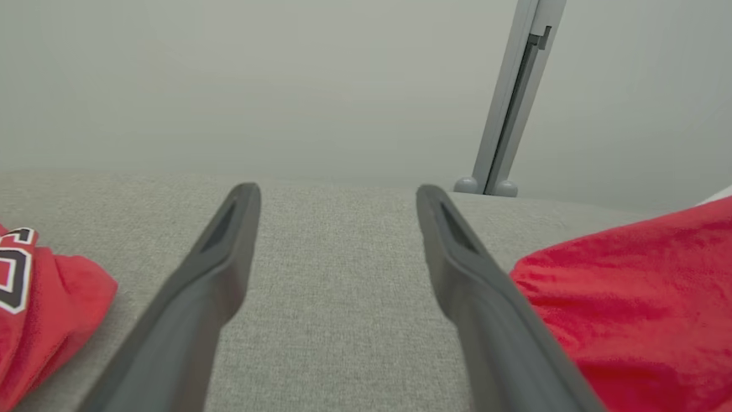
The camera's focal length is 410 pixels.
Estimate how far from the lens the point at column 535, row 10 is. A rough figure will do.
about 59 cm
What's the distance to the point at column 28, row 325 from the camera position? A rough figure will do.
about 18 cm
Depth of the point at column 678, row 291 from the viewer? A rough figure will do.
about 22 cm
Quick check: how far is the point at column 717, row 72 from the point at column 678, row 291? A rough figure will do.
about 61 cm
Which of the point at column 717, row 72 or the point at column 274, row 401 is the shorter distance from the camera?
the point at column 274, row 401
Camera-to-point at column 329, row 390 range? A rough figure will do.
about 22 cm
